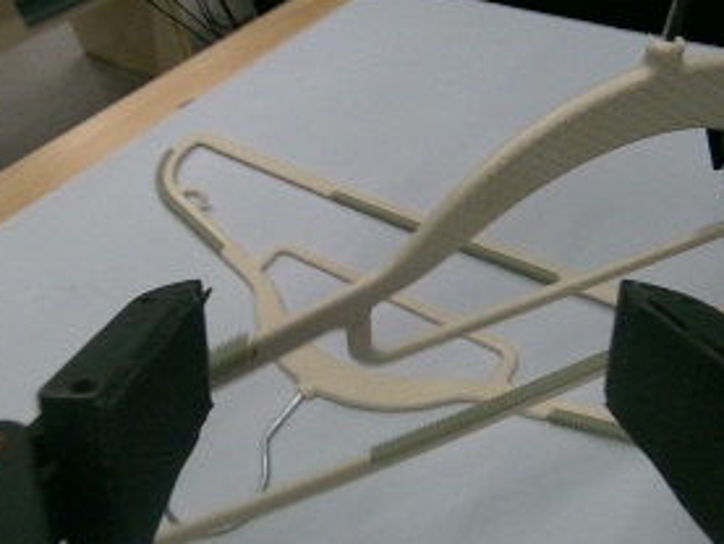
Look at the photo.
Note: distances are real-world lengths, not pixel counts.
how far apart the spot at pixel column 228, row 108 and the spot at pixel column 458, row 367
29.0 cm
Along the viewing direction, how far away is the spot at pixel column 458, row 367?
27.1 cm
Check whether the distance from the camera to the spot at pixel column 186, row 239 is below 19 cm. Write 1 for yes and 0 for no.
0
